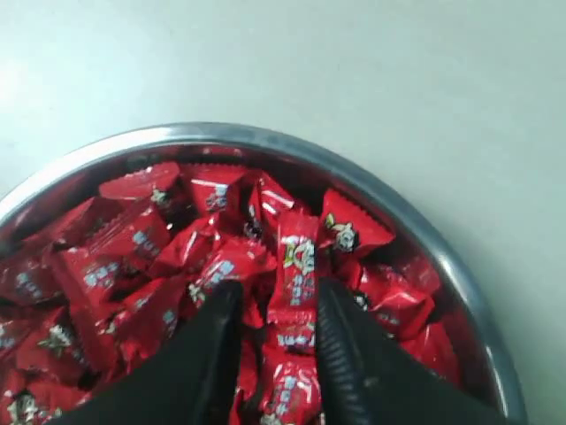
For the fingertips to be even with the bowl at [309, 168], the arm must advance 5.4 centimeters.
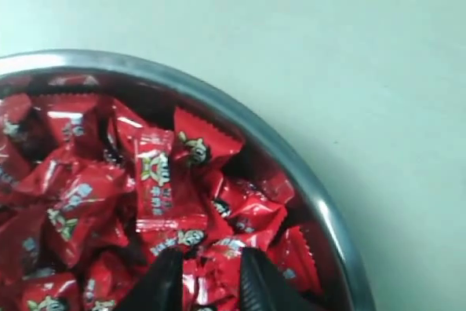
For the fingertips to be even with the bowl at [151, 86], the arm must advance 4.9 centimeters.
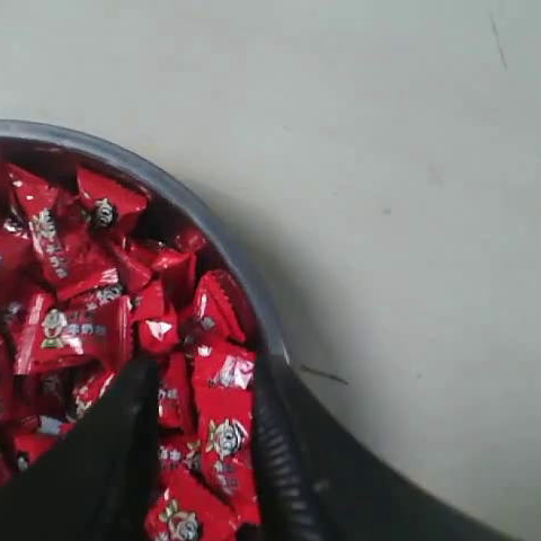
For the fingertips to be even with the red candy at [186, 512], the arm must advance 5.2 centimeters.
